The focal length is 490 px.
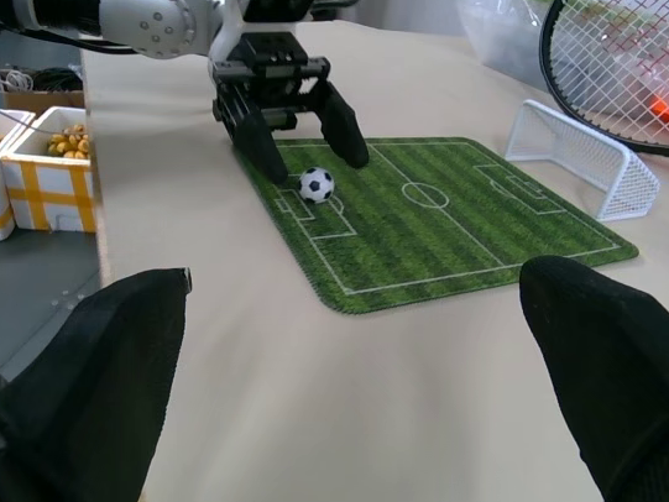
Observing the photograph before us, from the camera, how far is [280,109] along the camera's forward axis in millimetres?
341

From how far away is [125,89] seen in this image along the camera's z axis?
43.1cm

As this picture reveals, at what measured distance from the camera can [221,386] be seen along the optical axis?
0.18 meters

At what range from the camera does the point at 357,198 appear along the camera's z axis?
32.8 cm

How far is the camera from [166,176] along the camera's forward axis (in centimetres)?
31.5

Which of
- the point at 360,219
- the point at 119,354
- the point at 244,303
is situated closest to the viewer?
the point at 119,354

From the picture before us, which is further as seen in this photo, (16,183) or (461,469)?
(16,183)

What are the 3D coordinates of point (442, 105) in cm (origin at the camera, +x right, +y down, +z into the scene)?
(12.0, -16.3, 54.3)

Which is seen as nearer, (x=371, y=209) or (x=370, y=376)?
(x=370, y=376)

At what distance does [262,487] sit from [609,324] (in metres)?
0.12

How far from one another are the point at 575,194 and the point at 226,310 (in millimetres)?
310

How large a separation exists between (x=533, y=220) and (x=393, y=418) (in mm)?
212

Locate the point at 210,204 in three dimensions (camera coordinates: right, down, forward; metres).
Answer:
(-0.074, -0.028, 0.295)

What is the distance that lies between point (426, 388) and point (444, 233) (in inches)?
5.17

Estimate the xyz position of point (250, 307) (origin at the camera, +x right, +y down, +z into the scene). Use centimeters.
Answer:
(-3.8, 2.6, 22.5)

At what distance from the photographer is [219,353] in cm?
19.9

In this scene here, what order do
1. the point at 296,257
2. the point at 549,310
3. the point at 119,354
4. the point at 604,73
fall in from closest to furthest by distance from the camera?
the point at 119,354 → the point at 549,310 → the point at 296,257 → the point at 604,73

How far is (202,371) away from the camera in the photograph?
0.622 feet

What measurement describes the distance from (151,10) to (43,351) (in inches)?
13.28

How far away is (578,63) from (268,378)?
61.8 cm

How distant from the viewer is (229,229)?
0.28 m

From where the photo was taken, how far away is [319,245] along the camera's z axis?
27.4cm

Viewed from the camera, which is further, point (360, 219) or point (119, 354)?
point (360, 219)
